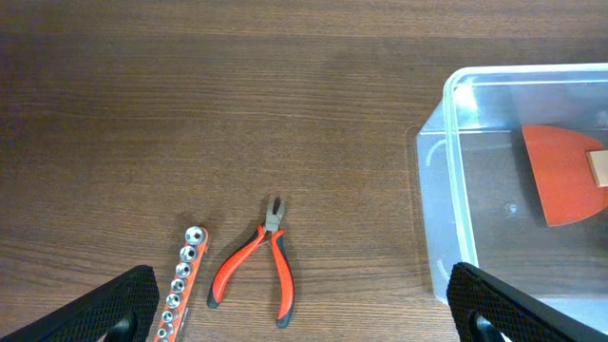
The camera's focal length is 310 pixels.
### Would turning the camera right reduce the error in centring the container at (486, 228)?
yes

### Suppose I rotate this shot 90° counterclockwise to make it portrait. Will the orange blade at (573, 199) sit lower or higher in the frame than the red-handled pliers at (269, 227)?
higher

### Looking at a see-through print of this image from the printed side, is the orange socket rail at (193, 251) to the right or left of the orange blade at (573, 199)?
left

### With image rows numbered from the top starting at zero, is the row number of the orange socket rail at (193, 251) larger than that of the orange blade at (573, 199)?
yes

